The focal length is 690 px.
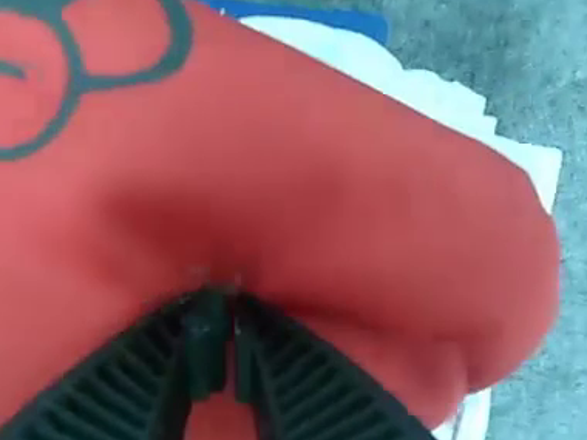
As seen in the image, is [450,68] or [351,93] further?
[450,68]

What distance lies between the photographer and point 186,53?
4.04 inches

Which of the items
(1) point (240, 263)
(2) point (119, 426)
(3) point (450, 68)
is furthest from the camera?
(3) point (450, 68)

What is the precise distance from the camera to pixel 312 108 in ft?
0.349

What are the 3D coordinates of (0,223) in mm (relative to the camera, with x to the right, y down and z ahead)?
(-45, 0, 107)

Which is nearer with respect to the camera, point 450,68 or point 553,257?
point 553,257

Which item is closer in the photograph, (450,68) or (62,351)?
(62,351)

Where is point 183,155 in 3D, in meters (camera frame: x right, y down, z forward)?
(-0.017, -0.010, 0.106)

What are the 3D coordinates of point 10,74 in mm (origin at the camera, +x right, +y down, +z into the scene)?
(-42, -22, 102)

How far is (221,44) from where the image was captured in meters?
0.104

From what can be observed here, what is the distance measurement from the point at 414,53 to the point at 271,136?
84mm

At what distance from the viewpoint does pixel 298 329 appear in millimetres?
116

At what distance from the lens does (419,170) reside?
109 millimetres

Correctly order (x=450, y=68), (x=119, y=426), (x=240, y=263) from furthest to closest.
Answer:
(x=450, y=68) → (x=240, y=263) → (x=119, y=426)

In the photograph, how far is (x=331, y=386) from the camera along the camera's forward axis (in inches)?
4.08

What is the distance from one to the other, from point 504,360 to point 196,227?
0.055m

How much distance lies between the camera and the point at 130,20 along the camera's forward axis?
101mm

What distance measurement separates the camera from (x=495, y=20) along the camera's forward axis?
18.0 cm

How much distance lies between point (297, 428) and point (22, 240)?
0.167 feet

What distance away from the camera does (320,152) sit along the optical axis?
0.107 metres

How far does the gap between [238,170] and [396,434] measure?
0.145 feet

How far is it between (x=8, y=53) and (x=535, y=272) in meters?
0.087

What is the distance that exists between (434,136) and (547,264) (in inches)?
1.06
